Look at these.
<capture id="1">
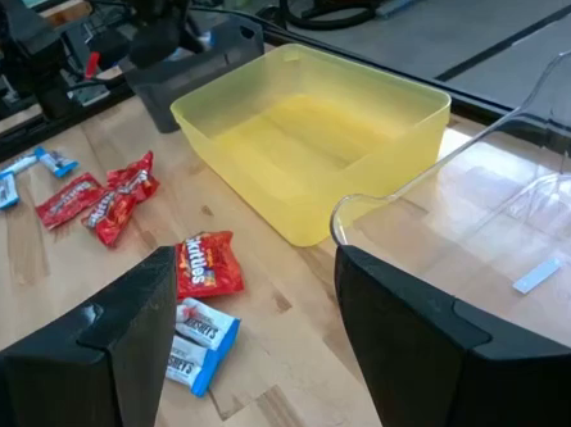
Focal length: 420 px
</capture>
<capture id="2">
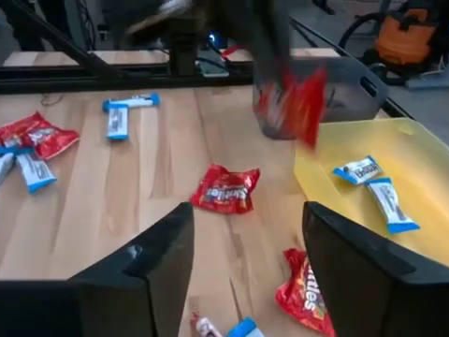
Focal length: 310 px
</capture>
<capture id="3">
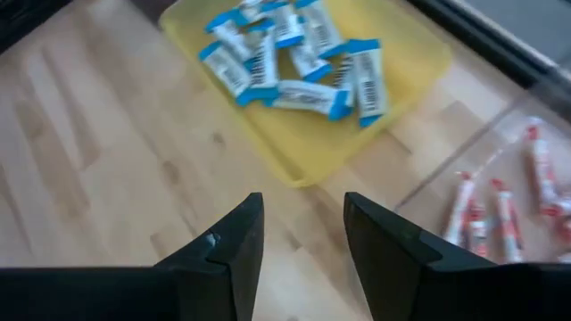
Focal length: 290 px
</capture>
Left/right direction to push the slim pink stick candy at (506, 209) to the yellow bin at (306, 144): left.
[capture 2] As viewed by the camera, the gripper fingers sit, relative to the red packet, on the right.
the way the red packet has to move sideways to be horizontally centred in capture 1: right.
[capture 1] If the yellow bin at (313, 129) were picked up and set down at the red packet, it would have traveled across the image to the left.
